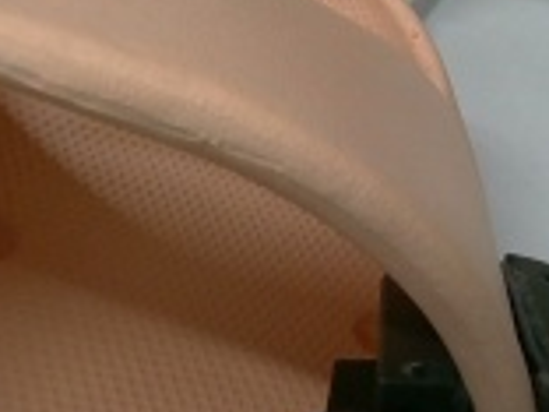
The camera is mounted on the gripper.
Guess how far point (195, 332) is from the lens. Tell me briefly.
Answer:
Looking through the camera, point (195, 332) is about 14.4 centimetres away.
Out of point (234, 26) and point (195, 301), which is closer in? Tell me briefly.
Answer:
Of point (195, 301) and point (234, 26), the one nearer the lens is point (234, 26).
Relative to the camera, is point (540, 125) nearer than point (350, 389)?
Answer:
no
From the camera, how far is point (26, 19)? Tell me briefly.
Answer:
Point (26, 19) lies at roughly 6.8 centimetres from the camera.
